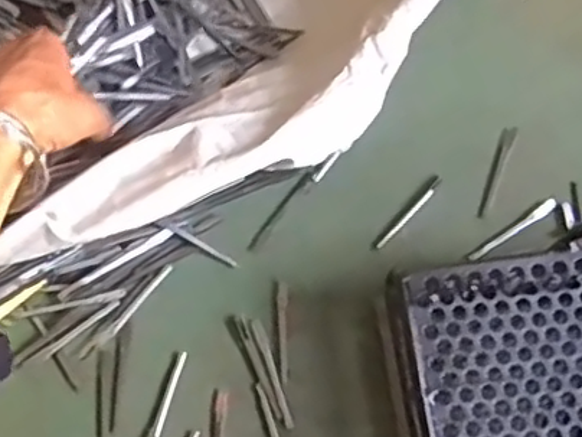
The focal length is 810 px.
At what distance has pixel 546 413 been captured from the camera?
0.420m

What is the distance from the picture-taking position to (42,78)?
435 mm

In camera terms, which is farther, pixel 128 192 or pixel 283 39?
pixel 283 39

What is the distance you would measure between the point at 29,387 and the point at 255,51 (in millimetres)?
261

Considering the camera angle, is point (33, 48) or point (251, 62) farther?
point (251, 62)

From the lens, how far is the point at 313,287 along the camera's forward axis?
1.638 feet

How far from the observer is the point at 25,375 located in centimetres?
48.7

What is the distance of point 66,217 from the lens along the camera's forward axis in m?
0.472

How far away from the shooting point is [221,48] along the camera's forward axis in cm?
55.4

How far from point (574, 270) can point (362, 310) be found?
12.4 cm

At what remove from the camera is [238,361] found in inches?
19.37

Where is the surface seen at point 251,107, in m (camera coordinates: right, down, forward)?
(-0.024, -0.067, 0.494)

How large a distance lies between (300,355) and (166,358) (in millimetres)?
83

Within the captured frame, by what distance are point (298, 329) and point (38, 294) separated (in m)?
0.165

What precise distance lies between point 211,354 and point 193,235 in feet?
0.252

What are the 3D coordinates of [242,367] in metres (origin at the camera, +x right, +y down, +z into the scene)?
(-0.030, 0.091, 0.490)

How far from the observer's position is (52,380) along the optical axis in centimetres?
48.8

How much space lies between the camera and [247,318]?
0.498m

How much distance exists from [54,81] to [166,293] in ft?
0.479

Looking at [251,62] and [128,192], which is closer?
[128,192]

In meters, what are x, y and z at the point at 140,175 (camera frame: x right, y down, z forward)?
(-0.089, -0.025, 0.474)
